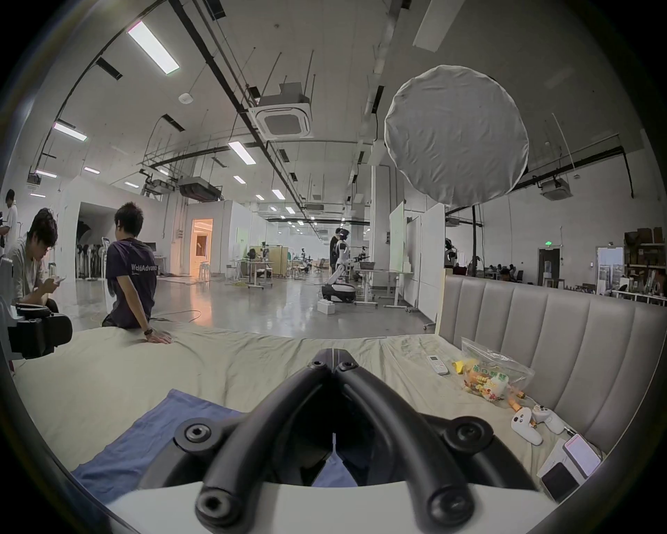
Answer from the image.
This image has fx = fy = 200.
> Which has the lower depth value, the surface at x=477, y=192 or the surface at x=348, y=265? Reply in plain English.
In this photo, of the surface at x=477, y=192 and the surface at x=348, y=265, the one closer to the camera is the surface at x=477, y=192.
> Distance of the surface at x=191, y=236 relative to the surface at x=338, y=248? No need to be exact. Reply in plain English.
The segment joining the surface at x=338, y=248 and the surface at x=191, y=236 has a length of 6.0 meters.
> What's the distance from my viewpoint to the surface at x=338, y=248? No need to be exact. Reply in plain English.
The distance from the camera to the surface at x=338, y=248 comes out to 4.1 meters.
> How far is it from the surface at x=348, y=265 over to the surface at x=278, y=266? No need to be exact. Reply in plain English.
From the surface at x=348, y=265 to the surface at x=278, y=266 it is 3.6 meters.
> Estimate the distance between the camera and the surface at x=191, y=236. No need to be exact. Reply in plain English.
The distance between the lens and the surface at x=191, y=236 is 6.2 meters.
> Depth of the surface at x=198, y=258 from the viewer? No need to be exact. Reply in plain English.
In this image, the depth of the surface at x=198, y=258 is roughly 6.4 meters.
